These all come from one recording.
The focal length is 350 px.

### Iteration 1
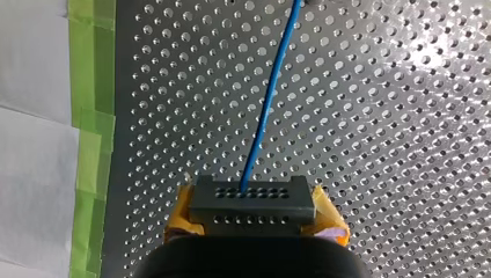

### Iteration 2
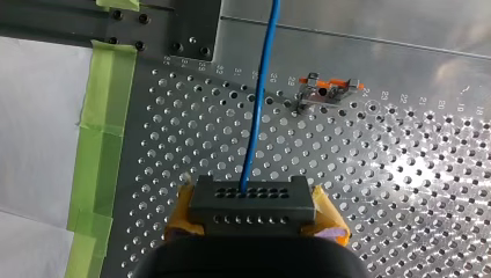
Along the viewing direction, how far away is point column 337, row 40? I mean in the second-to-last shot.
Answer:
34.7 centimetres
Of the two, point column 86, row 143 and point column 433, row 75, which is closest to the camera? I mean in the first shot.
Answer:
Point column 433, row 75
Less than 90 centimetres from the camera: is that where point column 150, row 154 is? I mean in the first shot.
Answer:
Yes
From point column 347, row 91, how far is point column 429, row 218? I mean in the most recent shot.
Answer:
23.2 centimetres
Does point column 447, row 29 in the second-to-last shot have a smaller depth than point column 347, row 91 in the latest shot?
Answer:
No
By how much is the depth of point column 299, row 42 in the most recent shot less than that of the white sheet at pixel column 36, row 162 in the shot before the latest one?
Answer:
5.8 centimetres
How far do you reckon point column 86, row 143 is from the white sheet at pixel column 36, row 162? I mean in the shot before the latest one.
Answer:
7.8 centimetres
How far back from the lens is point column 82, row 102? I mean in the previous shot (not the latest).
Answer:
39.7 centimetres
